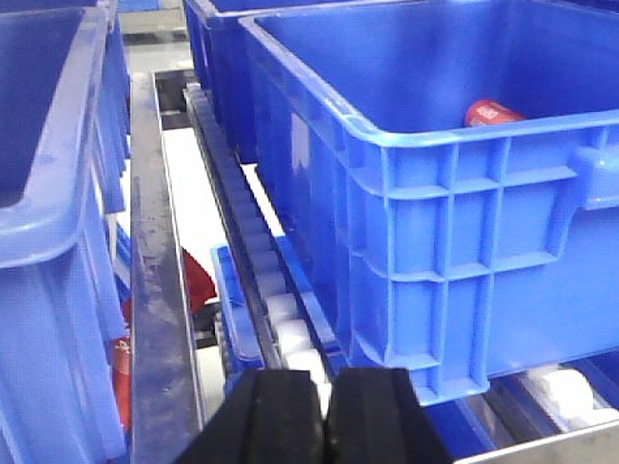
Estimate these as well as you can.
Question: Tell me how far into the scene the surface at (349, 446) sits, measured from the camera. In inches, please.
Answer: Around 3.5 in

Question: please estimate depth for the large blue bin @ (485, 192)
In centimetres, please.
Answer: Around 32.7 cm

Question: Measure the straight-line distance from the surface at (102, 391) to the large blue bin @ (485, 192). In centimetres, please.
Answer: Around 20.6 cm

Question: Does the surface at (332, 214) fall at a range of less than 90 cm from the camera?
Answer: Yes

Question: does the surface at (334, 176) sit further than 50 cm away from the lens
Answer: No

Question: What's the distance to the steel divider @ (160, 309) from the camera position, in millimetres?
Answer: Around 395 mm

